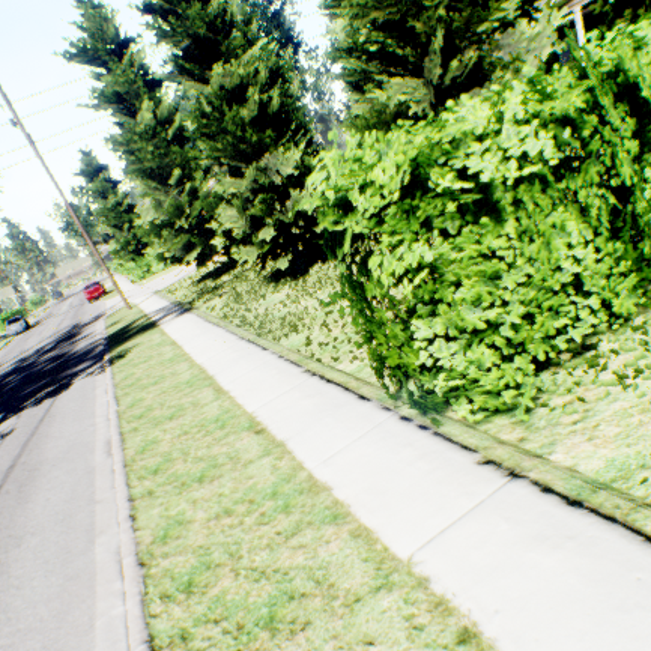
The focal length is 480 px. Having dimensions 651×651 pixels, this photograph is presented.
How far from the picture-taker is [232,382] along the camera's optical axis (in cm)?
857

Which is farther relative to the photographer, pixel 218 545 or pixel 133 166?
pixel 133 166

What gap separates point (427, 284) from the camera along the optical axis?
13.3 ft

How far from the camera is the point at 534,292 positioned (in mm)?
4276

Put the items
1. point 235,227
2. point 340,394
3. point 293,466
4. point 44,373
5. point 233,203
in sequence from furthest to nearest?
point 44,373
point 235,227
point 233,203
point 340,394
point 293,466

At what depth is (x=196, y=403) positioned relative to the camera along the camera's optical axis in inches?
326

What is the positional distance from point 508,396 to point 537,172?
1972 millimetres

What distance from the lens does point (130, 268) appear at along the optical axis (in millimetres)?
44519

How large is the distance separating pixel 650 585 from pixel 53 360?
76.7 ft

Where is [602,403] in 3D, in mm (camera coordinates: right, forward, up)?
(2491, 4328, -723)

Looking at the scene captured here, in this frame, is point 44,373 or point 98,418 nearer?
point 98,418

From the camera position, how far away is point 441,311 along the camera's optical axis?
4.00 m

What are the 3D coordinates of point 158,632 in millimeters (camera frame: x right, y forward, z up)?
(-1358, 3665, -2496)

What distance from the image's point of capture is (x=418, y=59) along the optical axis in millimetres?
11341

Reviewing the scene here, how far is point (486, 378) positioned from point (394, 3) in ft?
34.0

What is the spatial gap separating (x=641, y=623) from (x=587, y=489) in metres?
1.04

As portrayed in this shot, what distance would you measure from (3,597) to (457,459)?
5.35m

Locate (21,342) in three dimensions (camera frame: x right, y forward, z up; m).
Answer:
(-24.28, 38.08, -1.46)

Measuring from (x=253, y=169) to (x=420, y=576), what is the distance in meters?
12.1

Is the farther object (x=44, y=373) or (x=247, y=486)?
(x=44, y=373)

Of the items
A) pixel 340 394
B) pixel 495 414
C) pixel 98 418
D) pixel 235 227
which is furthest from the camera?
pixel 235 227

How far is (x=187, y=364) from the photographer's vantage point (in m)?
10.9

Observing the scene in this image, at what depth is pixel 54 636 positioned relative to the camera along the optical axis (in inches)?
168
